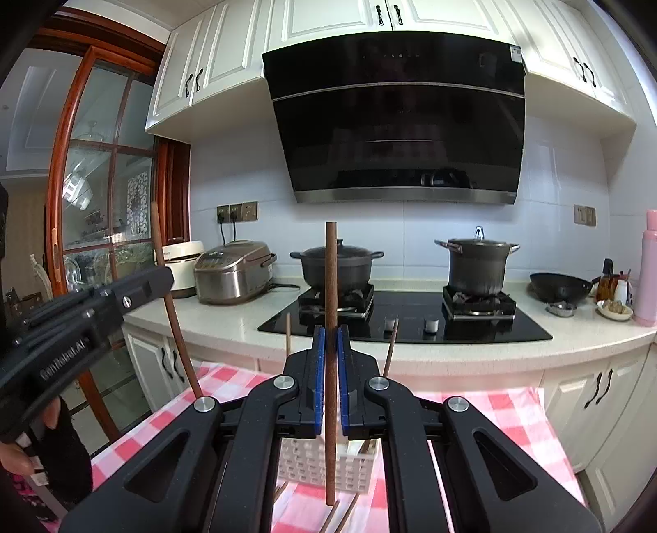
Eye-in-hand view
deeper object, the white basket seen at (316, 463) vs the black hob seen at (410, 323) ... The black hob
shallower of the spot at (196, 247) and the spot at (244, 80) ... The spot at (244, 80)
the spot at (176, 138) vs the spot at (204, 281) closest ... The spot at (204, 281)
